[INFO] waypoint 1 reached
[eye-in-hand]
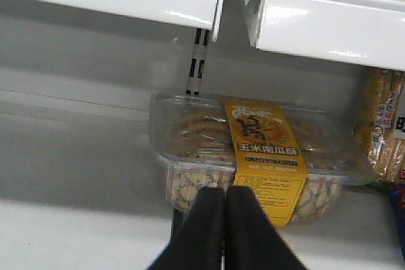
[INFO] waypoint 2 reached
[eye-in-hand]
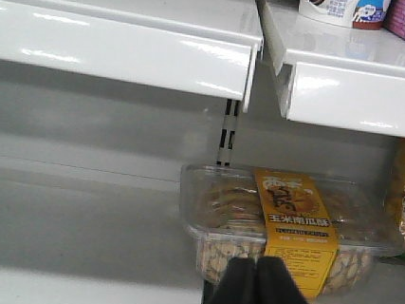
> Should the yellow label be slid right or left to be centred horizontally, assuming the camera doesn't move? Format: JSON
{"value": "left"}
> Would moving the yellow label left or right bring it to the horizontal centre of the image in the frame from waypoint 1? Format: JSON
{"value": "left"}
